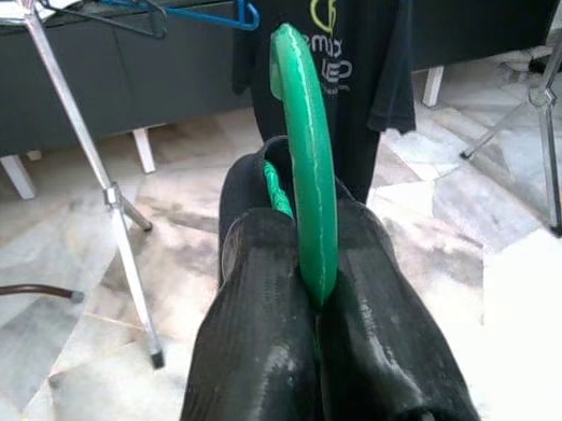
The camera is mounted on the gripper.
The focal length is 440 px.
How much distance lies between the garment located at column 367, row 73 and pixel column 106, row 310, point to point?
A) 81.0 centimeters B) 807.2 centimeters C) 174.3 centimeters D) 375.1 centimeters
A
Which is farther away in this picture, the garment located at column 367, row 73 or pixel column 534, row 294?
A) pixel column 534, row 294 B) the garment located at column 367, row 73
A
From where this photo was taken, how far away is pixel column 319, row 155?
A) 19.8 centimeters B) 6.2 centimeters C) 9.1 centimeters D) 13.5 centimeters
B
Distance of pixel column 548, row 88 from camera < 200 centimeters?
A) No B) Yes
B
